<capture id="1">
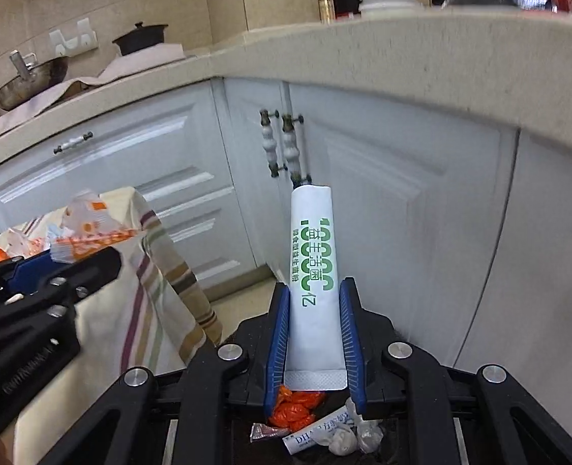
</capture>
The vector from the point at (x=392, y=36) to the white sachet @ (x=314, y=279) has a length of 165 millimetres.
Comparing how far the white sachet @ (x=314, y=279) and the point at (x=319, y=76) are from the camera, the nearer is the white sachet @ (x=314, y=279).
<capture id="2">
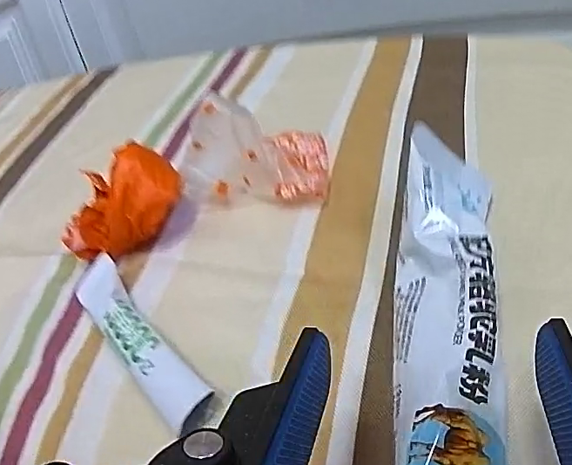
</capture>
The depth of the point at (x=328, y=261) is 205 millimetres.
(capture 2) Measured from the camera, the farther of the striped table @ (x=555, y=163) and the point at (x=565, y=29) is the point at (x=565, y=29).
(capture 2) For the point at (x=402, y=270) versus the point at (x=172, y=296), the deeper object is the point at (x=172, y=296).
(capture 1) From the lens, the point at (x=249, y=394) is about 70 millimetres away.
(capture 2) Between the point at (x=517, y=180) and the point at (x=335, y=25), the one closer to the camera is the point at (x=517, y=180).
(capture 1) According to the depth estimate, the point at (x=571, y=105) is 84 millimetres from the camera.
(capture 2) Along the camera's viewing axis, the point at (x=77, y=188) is 300 millimetres out.
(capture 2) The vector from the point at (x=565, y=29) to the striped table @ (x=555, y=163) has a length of 464 millimetres.
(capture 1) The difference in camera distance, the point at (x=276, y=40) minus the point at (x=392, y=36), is 151 millimetres.
